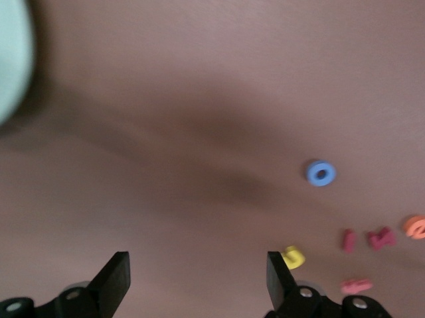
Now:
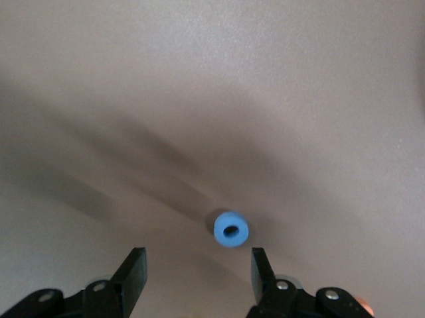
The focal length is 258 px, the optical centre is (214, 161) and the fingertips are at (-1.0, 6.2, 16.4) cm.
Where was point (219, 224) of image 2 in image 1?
[312, 169]
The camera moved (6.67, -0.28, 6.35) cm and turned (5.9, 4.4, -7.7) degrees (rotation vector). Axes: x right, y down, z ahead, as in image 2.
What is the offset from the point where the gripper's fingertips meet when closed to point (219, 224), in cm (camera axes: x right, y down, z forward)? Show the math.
In image 1: (312, 169)
Lens distortion: small
Corrected for the turn = (312, 169) rotated by (-5.9, -4.4, 7.7) degrees = (287, 207)
Disparity in x = 287 − 219 = 68 px
Pixels from centre = 287 − 214 = 73 px
Depth = (focal length × move right − pixels from centre × move ahead) / disparity = (258 × 6.67 − 73 × 6.35) / 68 = (1720.86 − 463.55) / 68 = 1257.31 / 68 = 18.5 cm
Right of the camera = (x − centre x) × depth / focal length = (219 − 214) × 18.5 / 258 = 0.4 cm
Down from the camera = (y − centre y) × depth / focal length = (224 − 161) × 18.5 / 258 = 4.5 cm
From the fingertips = (right, down, depth) − fingertips = (0.4, 4.5, 18.5) − (-1.0, 6.2, 16.4) = (1.4, -1.7, 2.1) cm
Is that point where the fingertips would close? no
